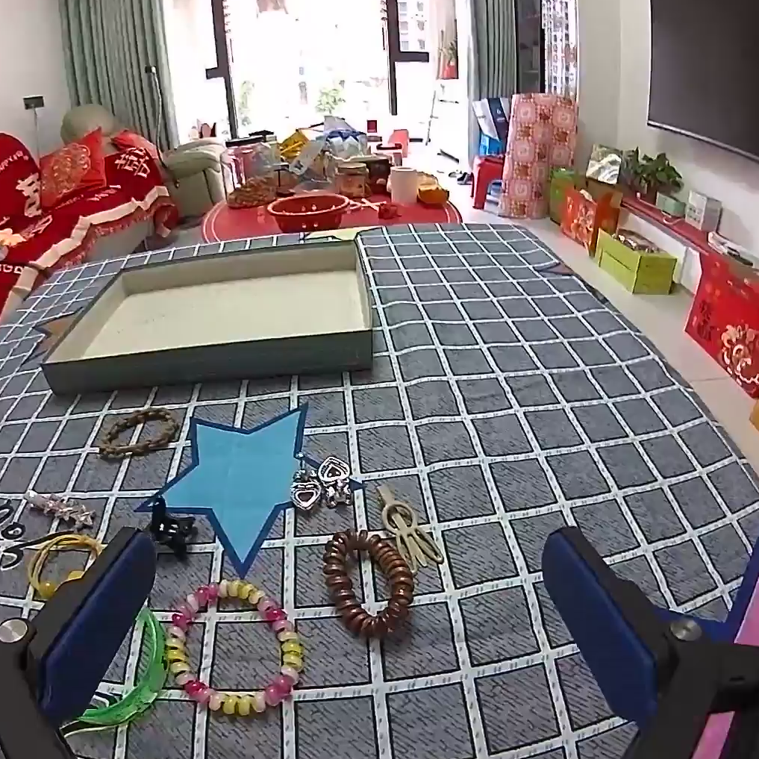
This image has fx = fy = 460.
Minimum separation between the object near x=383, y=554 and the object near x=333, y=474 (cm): 3.1
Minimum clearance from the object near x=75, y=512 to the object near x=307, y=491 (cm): 12.9
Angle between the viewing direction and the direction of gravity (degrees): 53
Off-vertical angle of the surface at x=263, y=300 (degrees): 88
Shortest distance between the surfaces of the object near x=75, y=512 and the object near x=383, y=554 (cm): 15.1
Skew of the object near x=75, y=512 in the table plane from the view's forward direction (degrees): 84
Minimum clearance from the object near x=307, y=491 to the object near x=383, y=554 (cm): 3.2
